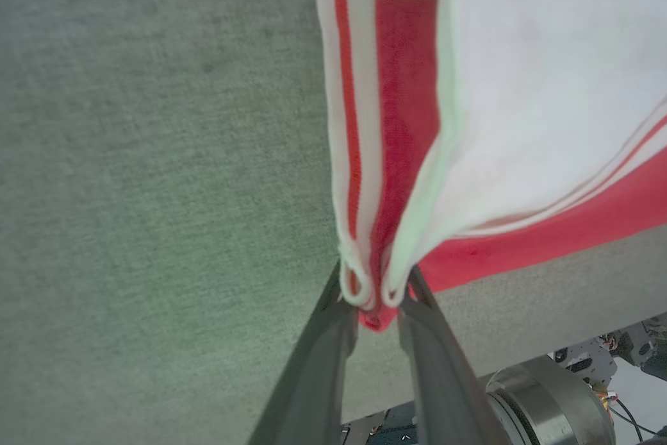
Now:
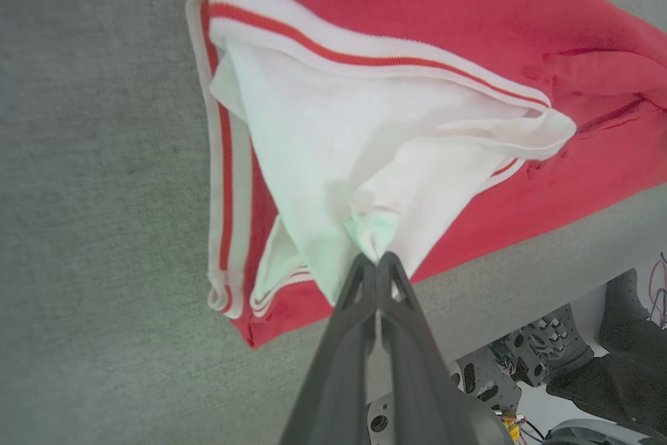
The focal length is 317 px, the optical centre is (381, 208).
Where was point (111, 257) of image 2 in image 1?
[189, 195]
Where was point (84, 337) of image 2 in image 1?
[164, 293]
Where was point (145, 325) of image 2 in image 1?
[235, 284]
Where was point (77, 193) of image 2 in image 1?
[138, 102]
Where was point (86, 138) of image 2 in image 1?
[142, 14]
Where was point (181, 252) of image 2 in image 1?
[278, 193]
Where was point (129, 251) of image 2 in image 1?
[212, 187]
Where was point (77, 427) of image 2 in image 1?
[164, 388]
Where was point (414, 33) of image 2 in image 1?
out of view
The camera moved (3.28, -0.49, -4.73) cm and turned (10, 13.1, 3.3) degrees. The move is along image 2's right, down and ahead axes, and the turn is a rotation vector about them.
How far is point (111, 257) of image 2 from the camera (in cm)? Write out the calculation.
In image 1: (189, 195)
Lens distortion: too large to triangulate
Depth ~ 12.2 cm
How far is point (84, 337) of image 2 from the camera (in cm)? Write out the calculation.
In image 1: (164, 293)
Lens distortion: too large to triangulate
Depth ~ 12.3 cm
